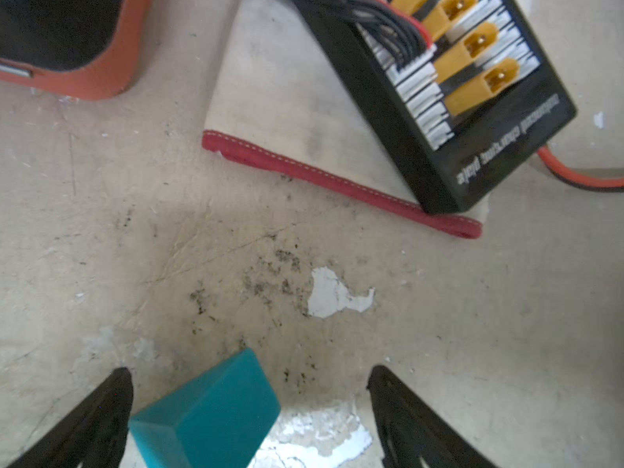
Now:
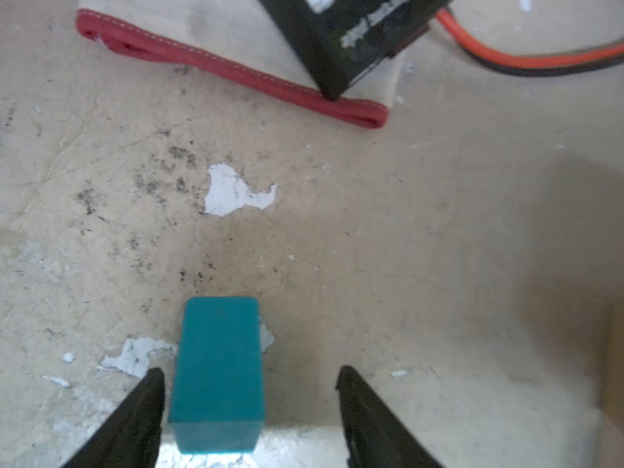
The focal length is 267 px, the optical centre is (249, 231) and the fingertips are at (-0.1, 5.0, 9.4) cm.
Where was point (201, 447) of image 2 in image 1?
out of view
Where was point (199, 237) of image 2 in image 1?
[302, 338]
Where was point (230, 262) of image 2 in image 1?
[331, 364]
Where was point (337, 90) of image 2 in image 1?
[441, 209]
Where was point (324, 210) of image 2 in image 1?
[417, 314]
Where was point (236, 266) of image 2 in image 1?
[336, 367]
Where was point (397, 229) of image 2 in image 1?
[484, 333]
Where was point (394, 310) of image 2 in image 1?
[482, 412]
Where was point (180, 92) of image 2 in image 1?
[286, 198]
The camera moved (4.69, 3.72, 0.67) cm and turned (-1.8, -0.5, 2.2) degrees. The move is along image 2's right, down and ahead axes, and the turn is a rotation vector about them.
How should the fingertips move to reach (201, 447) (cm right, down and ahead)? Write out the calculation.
Same point in image 1: out of view, so can't triangulate
Depth by eye ≈ 8.8 cm
Right of the camera ≈ -1.6 cm
Down from the camera ≈ 6.7 cm
Offset = (right, down, depth) − fingertips = (-1.6, 6.7, 8.8) − (-0.1, 5.0, 9.4) = (-1.5, 1.7, -0.6) cm
If I closed now, would that point be between the fingertips? maybe
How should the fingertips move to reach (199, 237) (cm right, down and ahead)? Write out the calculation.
Same point in image 1: (302, 338)
Lens distortion: small
With the camera's turn undone = (302, 338) rotated by (1.8, 0.5, -2.2) degrees = (308, 326)
Parallax in x = 308 − 199 = 109 px
Pixels from centre = 308 − 249 = 59 px
Depth = (focal length × move right − pixels from centre × move ahead) ÷ parallax = (267 × 4.69 − 59 × 0.67) ÷ 109 = (1252.23 − 39.53) ÷ 109 = 1212.7 ÷ 109 = 11.1 cm
Right of the camera = (x − centre x) × depth ÷ focal length = (199 − 249) × 11.1 ÷ 267 = -2.1 cm
Down from the camera = (y − centre y) × depth ÷ focal length = (237 − 231) × 11.1 ÷ 267 = 0.2 cm
Offset = (right, down, depth) − fingertips = (-2.1, 0.2, 11.1) − (-0.1, 5.0, 9.4) = (-2.0, -4.8, 1.7) cm
If I closed now, would that point be between the fingertips? no
